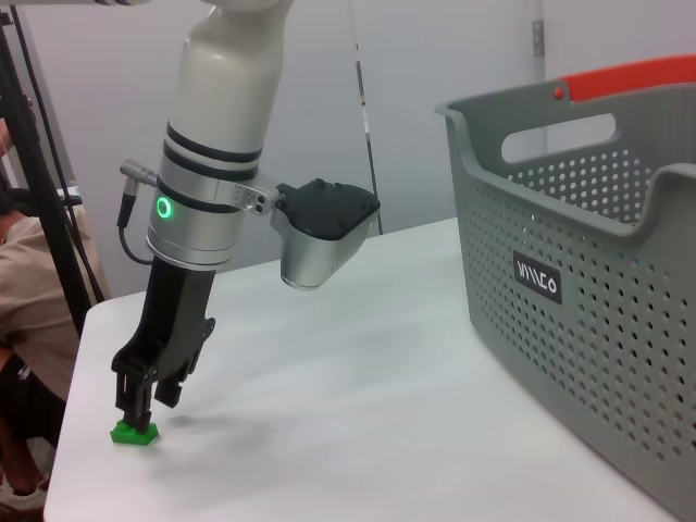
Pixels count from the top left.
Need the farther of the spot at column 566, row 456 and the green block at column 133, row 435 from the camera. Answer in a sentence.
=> Out of the spot at column 566, row 456 and the green block at column 133, row 435, the one further from the camera is the green block at column 133, row 435.
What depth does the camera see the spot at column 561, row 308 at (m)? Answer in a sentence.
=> The spot at column 561, row 308 has a depth from the camera of 0.401 m.
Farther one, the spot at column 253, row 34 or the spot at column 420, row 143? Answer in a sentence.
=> Looking at the spot at column 253, row 34 and the spot at column 420, row 143, the one further back is the spot at column 420, row 143.
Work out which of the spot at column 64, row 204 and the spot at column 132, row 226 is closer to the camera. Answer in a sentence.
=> In this photo, of the spot at column 64, row 204 and the spot at column 132, row 226, the one closer to the camera is the spot at column 132, row 226.
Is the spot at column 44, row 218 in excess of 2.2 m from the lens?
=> no
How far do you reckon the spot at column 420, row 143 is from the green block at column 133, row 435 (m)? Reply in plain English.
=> Straight-line distance, the spot at column 420, row 143 to the green block at column 133, row 435: 0.595 m.
